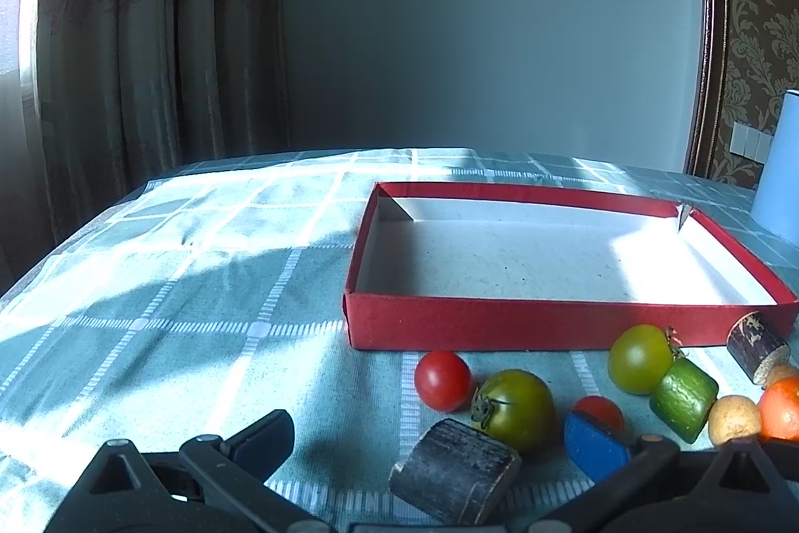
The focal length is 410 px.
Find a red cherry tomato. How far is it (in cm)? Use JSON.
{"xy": [443, 380], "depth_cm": 17.2}
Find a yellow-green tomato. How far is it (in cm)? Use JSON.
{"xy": [640, 358], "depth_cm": 17.7}
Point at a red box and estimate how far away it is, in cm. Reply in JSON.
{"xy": [552, 322], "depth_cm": 19.9}
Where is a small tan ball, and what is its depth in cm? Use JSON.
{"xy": [734, 419], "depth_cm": 14.6}
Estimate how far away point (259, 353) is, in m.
0.21
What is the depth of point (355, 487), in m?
0.14
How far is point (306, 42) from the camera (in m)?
1.02
